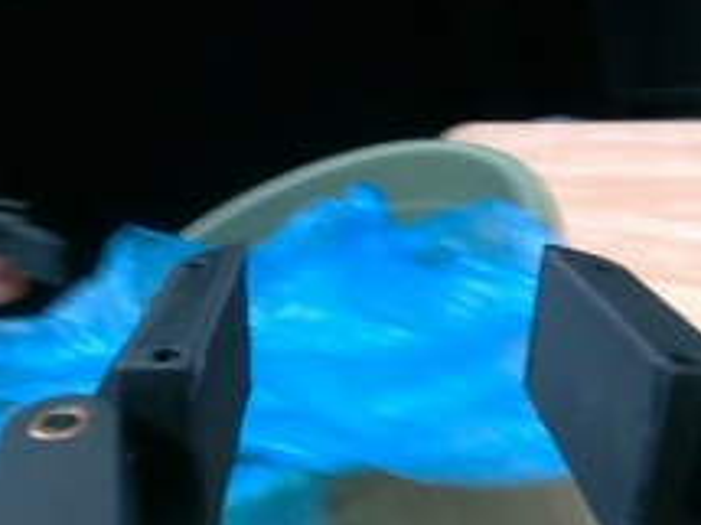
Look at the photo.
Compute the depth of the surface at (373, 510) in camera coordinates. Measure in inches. 9.0 inches.
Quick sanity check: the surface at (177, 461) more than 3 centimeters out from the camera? Yep.
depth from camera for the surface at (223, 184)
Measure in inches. 56.0 inches.
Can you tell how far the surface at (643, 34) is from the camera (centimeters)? 164.3 centimeters.
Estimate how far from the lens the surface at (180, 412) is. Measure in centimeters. 7.1 centimeters.
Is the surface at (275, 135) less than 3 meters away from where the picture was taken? Yep.
